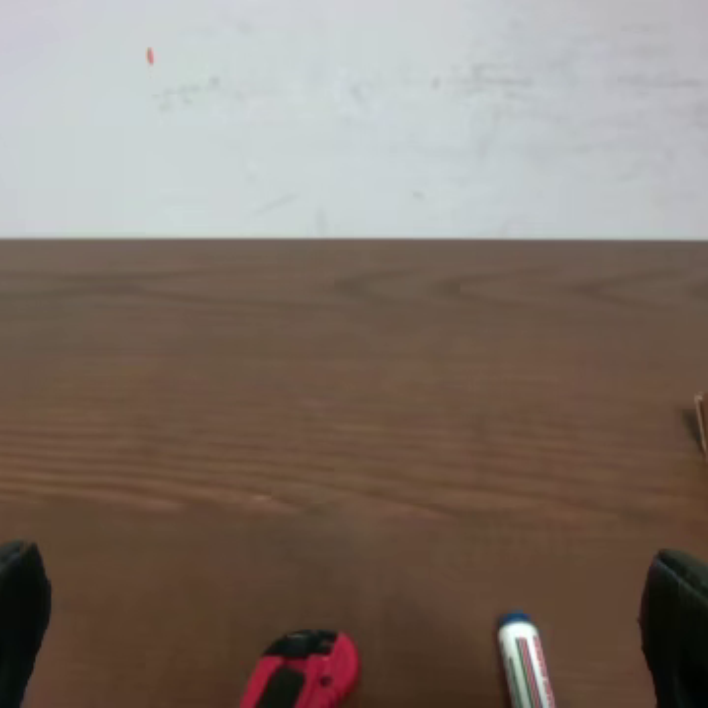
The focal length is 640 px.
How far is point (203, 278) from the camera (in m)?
0.549
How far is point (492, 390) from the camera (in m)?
0.407
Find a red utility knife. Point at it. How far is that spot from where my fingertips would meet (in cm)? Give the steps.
Where the fingertips would meet: at (333, 581), depth ≈ 9.5 cm
Red utility knife: at (305, 671), depth ≈ 24.2 cm
Ahead = object depth - fingertip depth = 24.2 - 9.5 = 14.7 cm
Right of the fingertips ≈ -1.2 cm
Down from the fingertips ≈ 8.7 cm
Total distance = √(ahead² + right² + down²) = √(14.7² + (-1.2)² + 8.7²) = 17.1 cm
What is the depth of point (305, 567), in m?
0.296
